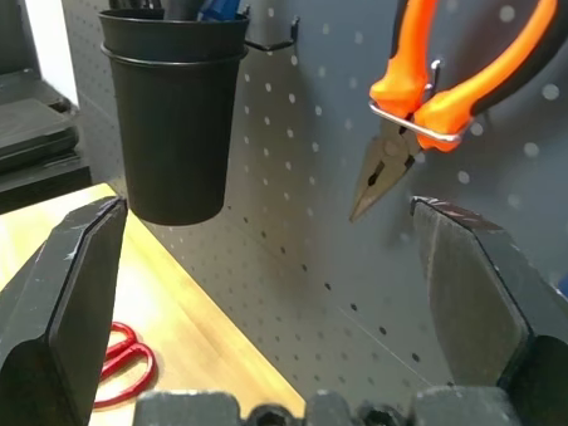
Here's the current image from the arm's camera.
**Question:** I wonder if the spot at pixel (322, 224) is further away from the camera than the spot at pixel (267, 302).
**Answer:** no

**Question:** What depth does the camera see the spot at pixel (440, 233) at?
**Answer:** ~0.115 m

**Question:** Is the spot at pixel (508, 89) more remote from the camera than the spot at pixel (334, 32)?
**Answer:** no

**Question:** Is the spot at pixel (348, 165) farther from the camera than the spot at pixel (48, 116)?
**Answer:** no

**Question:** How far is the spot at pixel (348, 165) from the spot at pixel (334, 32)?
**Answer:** ~0.077 m

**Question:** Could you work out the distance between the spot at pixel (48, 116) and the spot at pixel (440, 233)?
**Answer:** ~1.097 m

